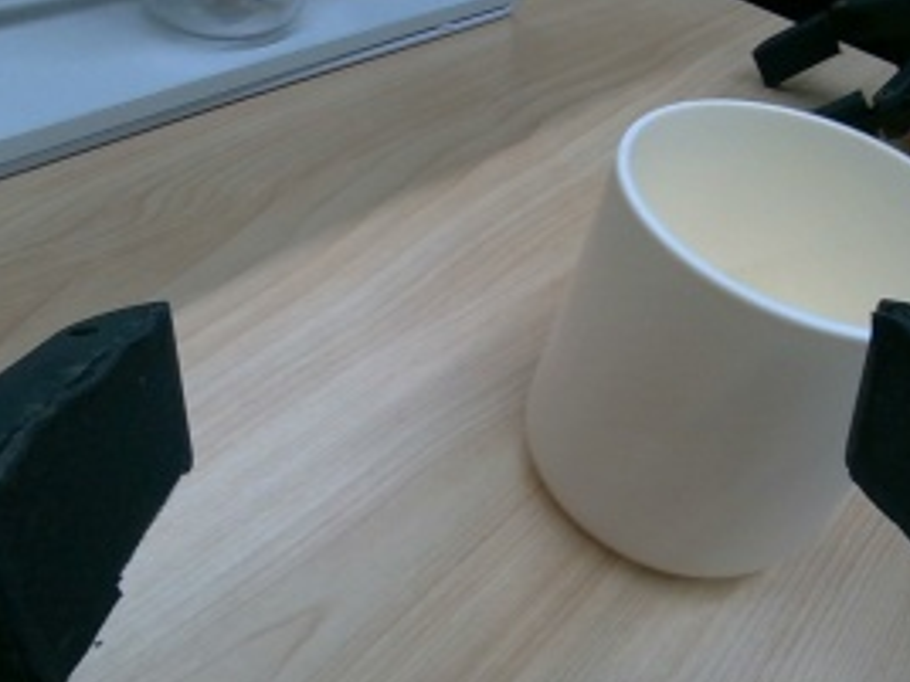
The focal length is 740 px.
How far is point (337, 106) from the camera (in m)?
0.324
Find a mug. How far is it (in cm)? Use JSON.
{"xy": [748, 341], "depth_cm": 13.1}
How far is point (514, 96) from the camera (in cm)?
35.7
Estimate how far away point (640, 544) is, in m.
0.178
